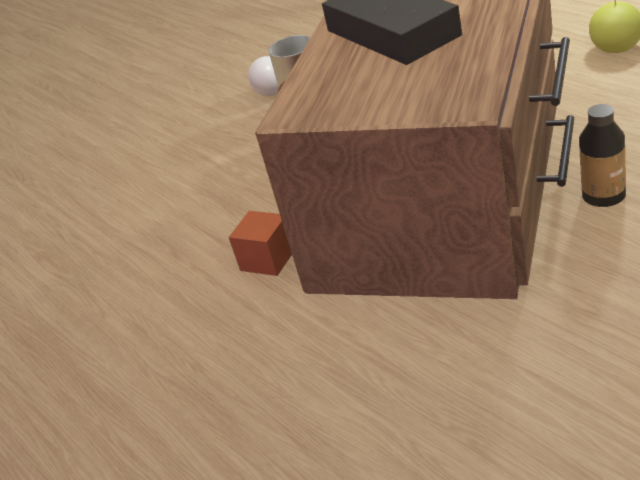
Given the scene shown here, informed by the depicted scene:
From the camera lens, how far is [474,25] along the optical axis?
43.69 inches

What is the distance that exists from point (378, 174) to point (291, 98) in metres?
0.145

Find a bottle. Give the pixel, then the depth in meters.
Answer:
(602,158), 1.119 meters

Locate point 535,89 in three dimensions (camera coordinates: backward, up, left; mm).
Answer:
(-1120, 182, -261)

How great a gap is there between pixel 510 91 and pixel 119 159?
0.760 metres

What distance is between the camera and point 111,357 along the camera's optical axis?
114.2cm

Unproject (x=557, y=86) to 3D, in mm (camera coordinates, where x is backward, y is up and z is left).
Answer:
(-1067, 177, -274)

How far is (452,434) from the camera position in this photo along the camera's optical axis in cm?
93.4

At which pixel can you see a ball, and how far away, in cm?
(263, 77), 154.6 cm

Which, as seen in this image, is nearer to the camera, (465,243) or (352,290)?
(465,243)

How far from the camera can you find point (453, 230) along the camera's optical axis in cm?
102.8

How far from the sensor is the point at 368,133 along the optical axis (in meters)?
0.975

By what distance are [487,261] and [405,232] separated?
0.321 ft

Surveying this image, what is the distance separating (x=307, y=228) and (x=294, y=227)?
0.053 ft

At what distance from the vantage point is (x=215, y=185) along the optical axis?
4.603ft

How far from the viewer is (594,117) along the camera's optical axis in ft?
3.616

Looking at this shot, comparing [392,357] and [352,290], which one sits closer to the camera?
[392,357]

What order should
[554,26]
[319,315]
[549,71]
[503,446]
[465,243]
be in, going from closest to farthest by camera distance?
[503,446] → [465,243] → [319,315] → [549,71] → [554,26]

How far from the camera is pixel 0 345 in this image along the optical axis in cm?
120.9
